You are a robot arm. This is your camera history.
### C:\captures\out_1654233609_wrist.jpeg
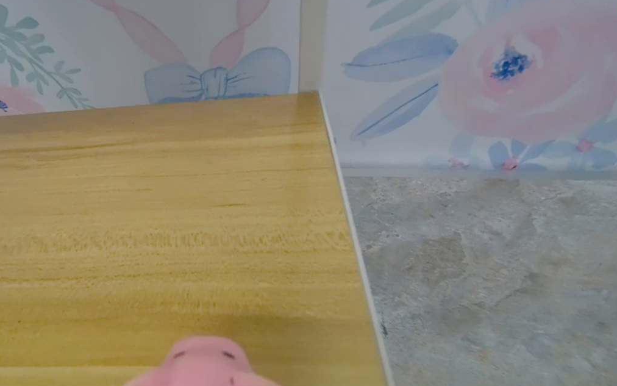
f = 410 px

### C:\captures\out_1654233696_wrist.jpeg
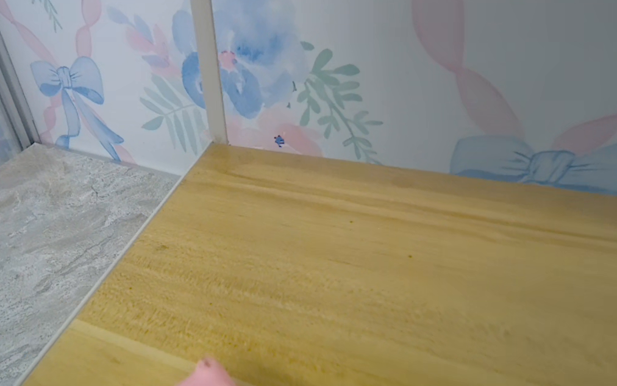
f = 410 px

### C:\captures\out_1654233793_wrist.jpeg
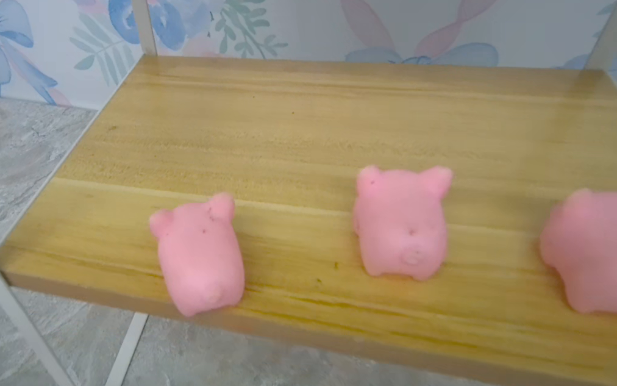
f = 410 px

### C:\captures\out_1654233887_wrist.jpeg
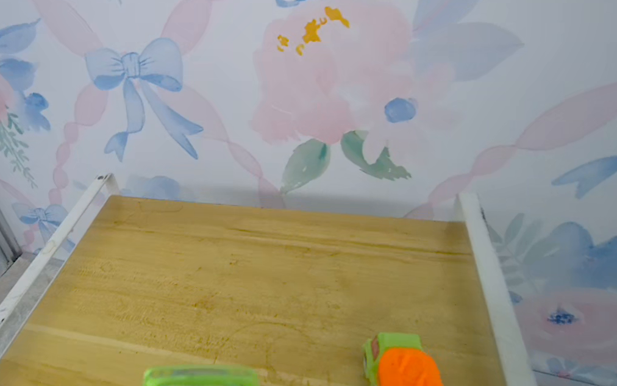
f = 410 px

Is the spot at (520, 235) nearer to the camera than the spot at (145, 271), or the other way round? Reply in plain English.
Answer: Pretty sure it's the spot at (145, 271).
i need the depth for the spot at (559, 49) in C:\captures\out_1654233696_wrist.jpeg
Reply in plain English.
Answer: That's 36.9 cm.
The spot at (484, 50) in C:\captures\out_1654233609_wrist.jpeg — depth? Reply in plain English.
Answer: About 40.2 cm from the camera.
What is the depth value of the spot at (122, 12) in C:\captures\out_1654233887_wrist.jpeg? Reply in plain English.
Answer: I'd say 46.8 cm.
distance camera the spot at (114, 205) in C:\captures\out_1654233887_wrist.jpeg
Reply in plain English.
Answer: Approximately 33.8 cm.
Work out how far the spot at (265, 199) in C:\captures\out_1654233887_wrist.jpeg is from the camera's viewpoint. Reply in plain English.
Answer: 58.3 cm from the camera.
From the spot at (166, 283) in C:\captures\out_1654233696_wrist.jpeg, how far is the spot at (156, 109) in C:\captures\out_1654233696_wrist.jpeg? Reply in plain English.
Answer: Looks like 40.2 cm.
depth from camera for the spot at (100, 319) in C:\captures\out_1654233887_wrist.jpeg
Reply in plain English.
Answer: It's about 24.6 cm away.
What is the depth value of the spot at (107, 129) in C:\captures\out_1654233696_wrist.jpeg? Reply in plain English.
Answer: 55.9 cm or so.
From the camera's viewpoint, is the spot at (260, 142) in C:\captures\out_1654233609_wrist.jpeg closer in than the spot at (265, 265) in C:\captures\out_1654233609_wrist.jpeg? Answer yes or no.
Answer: No.
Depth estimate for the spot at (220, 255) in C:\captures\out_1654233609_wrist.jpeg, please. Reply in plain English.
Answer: 14.3 cm or so.
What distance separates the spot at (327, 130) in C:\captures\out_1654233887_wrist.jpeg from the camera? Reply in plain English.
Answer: It's about 51.2 cm away.
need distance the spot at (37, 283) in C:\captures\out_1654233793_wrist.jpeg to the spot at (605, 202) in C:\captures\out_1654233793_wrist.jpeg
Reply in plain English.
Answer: Best guess: 21.2 cm.
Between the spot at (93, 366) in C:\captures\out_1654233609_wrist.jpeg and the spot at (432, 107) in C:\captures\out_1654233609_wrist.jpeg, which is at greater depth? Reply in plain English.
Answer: The spot at (432, 107) in C:\captures\out_1654233609_wrist.jpeg.
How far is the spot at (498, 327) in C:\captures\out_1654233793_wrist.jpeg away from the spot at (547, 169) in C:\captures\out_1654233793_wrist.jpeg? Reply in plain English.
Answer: 9.5 cm or so.
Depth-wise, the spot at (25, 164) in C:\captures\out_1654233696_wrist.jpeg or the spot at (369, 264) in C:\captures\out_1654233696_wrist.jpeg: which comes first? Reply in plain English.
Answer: The spot at (369, 264) in C:\captures\out_1654233696_wrist.jpeg.
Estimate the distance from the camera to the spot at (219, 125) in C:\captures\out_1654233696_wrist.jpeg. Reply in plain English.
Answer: The spot at (219, 125) in C:\captures\out_1654233696_wrist.jpeg sits about 24.9 cm away.
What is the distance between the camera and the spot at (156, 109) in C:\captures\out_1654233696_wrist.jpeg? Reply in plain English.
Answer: Approximately 51.3 cm.
